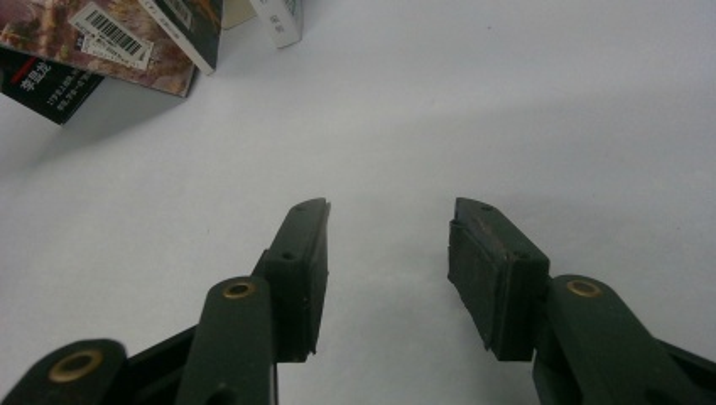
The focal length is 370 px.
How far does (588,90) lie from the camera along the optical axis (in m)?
0.135

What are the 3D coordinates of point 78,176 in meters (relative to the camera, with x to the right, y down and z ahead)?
(-0.192, -0.019, 0.250)

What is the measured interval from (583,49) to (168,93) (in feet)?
0.811

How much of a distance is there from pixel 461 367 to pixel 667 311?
0.186 ft

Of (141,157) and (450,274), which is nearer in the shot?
(450,274)

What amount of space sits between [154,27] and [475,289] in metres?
0.245

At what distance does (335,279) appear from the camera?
0.454 feet

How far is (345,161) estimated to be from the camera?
0.163m

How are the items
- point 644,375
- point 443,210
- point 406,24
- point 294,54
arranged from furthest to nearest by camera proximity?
point 294,54, point 406,24, point 443,210, point 644,375

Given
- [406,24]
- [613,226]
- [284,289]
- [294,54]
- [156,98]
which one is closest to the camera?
[284,289]

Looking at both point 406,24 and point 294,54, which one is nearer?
point 406,24

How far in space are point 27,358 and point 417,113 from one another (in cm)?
22.6

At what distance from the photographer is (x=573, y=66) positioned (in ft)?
0.466

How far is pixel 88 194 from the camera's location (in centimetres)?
23.4

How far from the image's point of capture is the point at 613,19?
5.70 inches

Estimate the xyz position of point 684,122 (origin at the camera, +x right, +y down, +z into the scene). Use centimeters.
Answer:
(10.5, -2.6, 11.7)

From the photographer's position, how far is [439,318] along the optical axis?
118 millimetres

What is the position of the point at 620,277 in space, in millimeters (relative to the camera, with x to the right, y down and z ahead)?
(75, 21, 104)

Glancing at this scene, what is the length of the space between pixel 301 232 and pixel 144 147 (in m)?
0.200

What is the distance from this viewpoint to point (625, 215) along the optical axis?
4.37 inches

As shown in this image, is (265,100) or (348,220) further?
(265,100)

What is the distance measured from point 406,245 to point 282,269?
0.234ft

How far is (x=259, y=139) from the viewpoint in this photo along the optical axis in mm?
193
